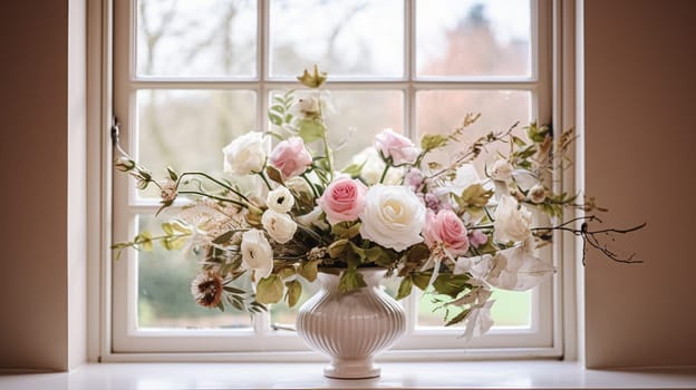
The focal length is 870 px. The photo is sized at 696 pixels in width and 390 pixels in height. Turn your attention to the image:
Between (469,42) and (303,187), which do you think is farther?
(469,42)

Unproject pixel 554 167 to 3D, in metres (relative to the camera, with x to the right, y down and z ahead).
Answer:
(0.43, -0.06, 1.80)

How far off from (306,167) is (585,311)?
659 mm

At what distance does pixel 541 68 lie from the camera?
190 centimetres

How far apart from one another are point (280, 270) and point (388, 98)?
540 millimetres

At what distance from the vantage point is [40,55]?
1.73 meters

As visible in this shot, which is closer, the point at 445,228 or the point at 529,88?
the point at 445,228

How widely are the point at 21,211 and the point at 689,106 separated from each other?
53.9 inches

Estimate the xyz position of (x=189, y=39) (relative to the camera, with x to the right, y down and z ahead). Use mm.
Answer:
(-352, -344, 1916)

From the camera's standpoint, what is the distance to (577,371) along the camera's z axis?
1.75 metres

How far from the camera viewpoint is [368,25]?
1929 millimetres

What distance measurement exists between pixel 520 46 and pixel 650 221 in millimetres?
481

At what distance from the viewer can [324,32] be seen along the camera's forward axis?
6.32 feet

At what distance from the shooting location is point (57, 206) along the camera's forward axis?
173 centimetres

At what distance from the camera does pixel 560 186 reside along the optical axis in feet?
6.08

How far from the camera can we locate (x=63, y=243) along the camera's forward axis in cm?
173

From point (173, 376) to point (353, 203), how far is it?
0.55m

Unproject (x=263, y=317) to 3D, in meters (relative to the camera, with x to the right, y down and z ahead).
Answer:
(-0.18, 0.27, 1.88)

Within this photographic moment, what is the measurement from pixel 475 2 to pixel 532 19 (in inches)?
5.2

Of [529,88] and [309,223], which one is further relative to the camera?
[529,88]

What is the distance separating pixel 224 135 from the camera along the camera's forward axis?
1.91 m
